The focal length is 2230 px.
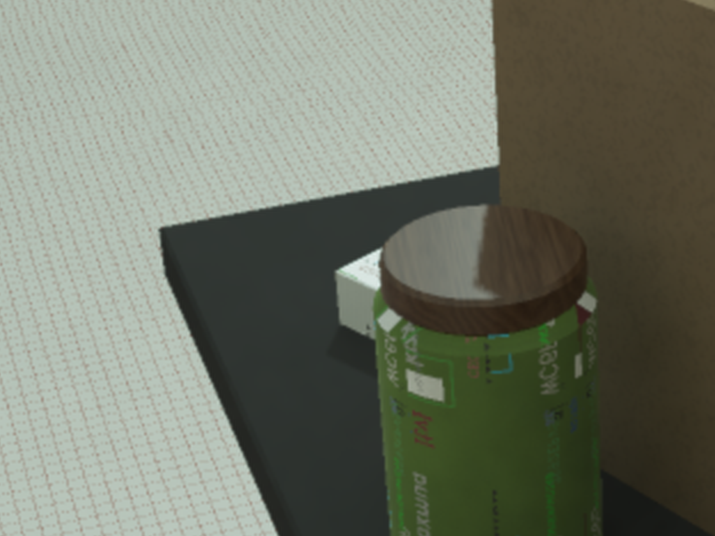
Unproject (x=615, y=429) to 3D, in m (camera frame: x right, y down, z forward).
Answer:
(0.104, 0.065, 0.892)

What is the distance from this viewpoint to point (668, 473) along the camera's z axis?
2.866ft

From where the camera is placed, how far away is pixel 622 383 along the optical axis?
0.878m

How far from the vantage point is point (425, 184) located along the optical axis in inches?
45.30

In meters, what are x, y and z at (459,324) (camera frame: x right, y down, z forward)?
(0.035, 0.019, 0.773)

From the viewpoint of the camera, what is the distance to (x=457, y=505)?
31.78 inches

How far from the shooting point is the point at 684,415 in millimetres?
852

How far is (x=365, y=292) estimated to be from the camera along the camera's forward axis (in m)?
1.005

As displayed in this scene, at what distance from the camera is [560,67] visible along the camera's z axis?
840 mm

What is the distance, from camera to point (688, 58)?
77.9 cm
